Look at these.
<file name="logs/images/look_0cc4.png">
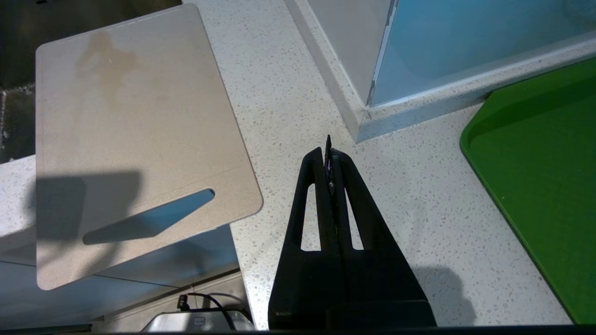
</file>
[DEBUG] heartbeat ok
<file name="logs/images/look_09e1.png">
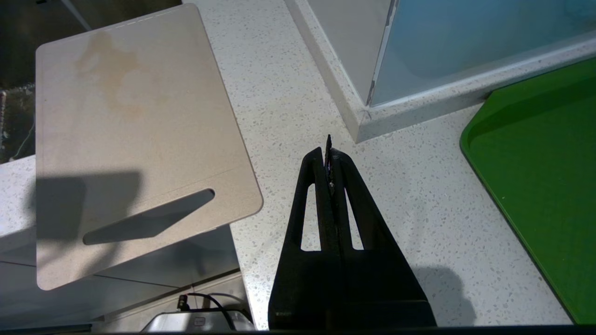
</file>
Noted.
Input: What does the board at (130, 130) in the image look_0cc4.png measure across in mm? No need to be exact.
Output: 248
